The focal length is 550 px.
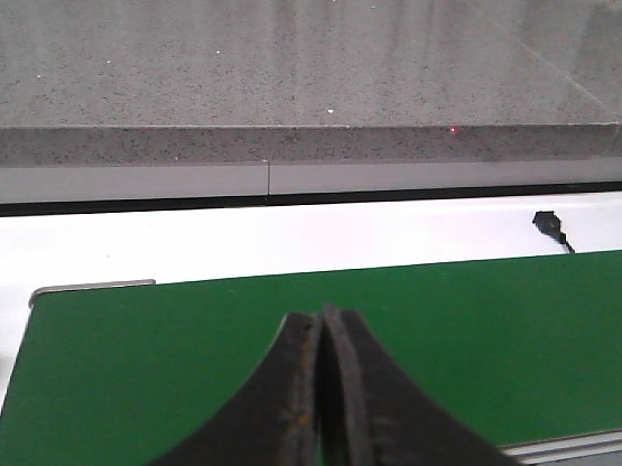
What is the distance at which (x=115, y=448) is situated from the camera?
0.963 ft

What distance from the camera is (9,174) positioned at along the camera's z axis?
0.523m

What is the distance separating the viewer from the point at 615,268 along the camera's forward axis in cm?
43.9

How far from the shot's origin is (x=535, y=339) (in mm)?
373

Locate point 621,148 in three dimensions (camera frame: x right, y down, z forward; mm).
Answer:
(345, -94, 613)

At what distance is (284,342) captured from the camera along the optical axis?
0.313 feet

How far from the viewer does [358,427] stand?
0.070 meters

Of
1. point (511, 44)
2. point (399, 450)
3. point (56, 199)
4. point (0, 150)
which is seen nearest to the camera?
point (399, 450)

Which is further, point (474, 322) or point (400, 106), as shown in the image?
point (400, 106)

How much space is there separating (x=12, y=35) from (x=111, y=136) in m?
0.267

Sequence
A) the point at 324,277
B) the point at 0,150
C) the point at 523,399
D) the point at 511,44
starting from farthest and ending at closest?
1. the point at 511,44
2. the point at 0,150
3. the point at 324,277
4. the point at 523,399

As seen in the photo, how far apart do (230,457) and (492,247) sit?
1.749 ft

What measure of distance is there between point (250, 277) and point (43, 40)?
44.4 centimetres

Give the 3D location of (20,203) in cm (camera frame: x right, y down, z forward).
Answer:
(-28.3, -2.9, 54.8)

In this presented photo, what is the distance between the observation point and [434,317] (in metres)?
0.383

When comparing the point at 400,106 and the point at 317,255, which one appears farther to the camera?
the point at 400,106

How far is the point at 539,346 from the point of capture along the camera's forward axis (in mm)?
368

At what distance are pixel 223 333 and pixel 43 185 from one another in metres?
0.290

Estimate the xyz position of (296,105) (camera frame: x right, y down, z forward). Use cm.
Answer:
(-1.5, -13.1, 56.8)

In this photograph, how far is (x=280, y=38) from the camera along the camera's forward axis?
72.2 cm

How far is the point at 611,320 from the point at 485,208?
0.775 feet

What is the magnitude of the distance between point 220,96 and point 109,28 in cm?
23.7
